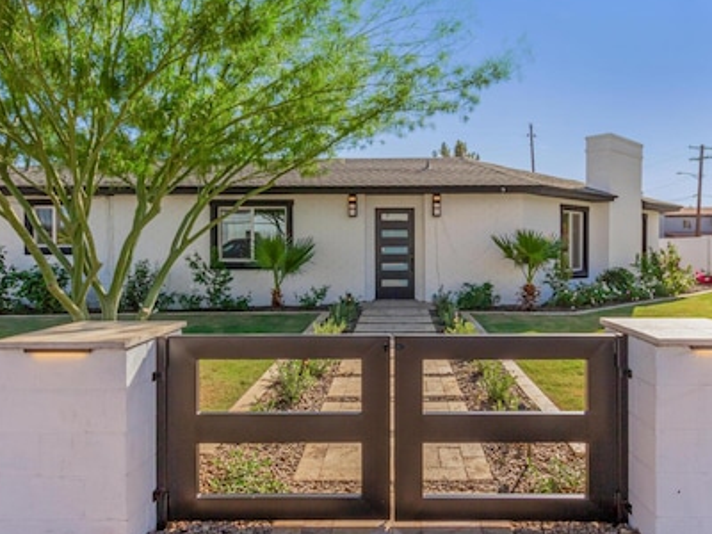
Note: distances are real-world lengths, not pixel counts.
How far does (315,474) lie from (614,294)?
10961 millimetres

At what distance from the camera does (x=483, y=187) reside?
11.9 metres

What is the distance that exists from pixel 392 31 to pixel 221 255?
26.8 ft

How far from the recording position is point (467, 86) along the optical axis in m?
5.86

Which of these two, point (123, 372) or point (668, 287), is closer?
point (123, 372)

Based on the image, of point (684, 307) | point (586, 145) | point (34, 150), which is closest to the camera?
point (34, 150)

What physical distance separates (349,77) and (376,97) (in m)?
0.38

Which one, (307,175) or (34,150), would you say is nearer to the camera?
(34,150)

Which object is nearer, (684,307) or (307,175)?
(307,175)

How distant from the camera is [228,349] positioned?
3126 millimetres

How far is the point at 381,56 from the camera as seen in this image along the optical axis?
221 inches

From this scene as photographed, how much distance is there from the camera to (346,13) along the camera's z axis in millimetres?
5200

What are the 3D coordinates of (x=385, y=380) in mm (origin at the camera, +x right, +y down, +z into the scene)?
(166, 615, 3118)

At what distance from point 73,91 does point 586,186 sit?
42.2 feet

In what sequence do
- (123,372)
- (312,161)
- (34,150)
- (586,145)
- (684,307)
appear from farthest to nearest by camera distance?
1. (586,145)
2. (684,307)
3. (312,161)
4. (34,150)
5. (123,372)

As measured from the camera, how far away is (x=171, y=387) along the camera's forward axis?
10.5 ft

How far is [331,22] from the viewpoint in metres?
5.19

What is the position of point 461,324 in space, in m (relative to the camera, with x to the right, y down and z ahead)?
(1.64, 0.89, 8.72)

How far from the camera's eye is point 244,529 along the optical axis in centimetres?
314

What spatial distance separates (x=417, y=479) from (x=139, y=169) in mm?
3976

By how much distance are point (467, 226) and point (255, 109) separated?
775cm

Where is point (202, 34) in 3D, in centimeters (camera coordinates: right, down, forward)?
(-120, -184, 465)

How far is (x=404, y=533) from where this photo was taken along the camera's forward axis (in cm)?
304
